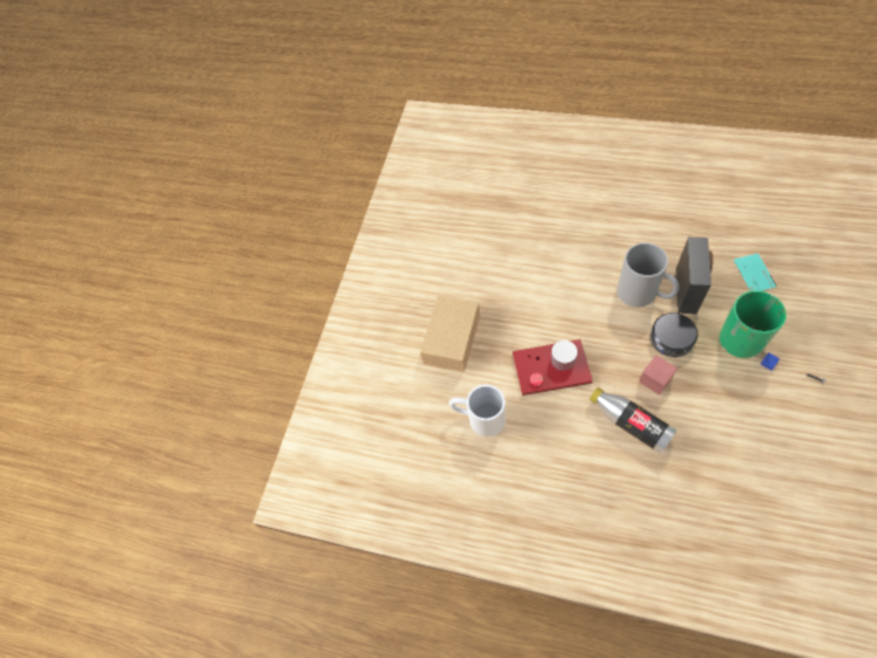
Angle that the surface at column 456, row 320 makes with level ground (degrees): 0
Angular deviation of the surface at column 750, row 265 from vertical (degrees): 90
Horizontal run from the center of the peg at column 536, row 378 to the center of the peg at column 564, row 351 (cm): 7.0
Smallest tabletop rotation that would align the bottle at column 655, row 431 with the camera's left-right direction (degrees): 40
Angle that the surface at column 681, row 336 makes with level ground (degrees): 0
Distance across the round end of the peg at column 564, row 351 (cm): 4.7
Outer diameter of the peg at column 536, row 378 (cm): 2.4
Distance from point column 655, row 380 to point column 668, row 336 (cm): 10.3
